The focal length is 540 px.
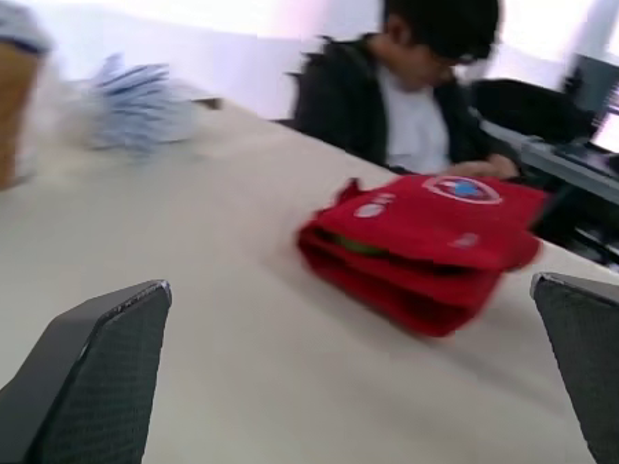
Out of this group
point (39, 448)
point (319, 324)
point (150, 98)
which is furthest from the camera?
point (150, 98)

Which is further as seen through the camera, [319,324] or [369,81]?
[369,81]

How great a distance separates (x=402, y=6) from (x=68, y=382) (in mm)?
934

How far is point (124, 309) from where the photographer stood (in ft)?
0.272

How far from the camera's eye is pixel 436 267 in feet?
1.242

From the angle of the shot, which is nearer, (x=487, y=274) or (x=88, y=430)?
(x=88, y=430)

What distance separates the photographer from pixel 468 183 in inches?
17.64

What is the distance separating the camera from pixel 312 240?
428 mm

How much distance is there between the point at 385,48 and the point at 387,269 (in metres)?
0.651

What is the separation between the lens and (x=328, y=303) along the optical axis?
382mm

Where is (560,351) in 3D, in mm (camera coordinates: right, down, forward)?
(45, 22, 98)

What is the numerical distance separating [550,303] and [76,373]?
0.270ft

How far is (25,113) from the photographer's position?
42.3 centimetres

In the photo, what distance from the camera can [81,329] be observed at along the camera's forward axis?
73 millimetres

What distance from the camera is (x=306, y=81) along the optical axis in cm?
96.9

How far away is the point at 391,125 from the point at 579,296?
3.025ft

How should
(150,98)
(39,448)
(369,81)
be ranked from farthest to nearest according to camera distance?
(369,81)
(150,98)
(39,448)

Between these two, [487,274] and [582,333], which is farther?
[487,274]

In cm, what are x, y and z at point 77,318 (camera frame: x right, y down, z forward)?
(-3.3, 1.2, 7.6)

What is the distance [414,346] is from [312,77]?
69.8 centimetres

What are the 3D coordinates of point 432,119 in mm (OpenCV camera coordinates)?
(232, -212, 1028)

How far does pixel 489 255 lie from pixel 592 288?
28.7 cm

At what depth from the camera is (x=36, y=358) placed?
0.068m
